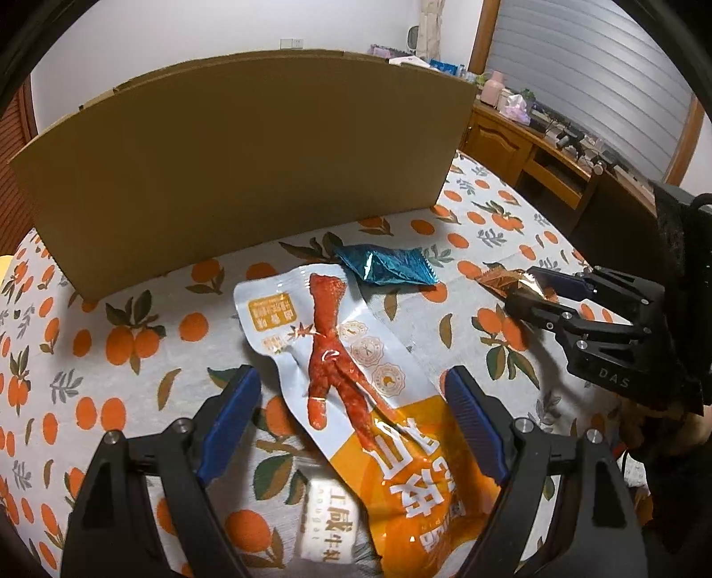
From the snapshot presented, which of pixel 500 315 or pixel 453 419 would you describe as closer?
pixel 453 419

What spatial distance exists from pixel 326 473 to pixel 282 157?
15.6 cm

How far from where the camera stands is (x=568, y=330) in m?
0.122

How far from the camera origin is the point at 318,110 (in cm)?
12.0

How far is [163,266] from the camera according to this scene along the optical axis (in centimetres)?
14.8

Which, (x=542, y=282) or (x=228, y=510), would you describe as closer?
(x=228, y=510)

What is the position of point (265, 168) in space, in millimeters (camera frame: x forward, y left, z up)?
(136, 50, 71)

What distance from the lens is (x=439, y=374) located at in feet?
0.455

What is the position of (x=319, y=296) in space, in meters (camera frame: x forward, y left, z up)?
(0.136, 0.017, -0.001)

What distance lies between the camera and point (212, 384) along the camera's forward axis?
117 mm

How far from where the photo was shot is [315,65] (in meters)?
0.097

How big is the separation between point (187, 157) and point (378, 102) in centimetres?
10.9

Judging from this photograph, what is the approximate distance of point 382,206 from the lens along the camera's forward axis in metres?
0.210

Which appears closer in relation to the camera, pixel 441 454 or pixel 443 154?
pixel 441 454

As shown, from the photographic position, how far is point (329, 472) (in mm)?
93

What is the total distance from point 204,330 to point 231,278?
3.9 centimetres

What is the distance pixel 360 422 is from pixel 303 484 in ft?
0.127

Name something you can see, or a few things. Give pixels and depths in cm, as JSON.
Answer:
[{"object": "chicken-foot pouch", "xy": [357, 382], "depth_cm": 11.6}]
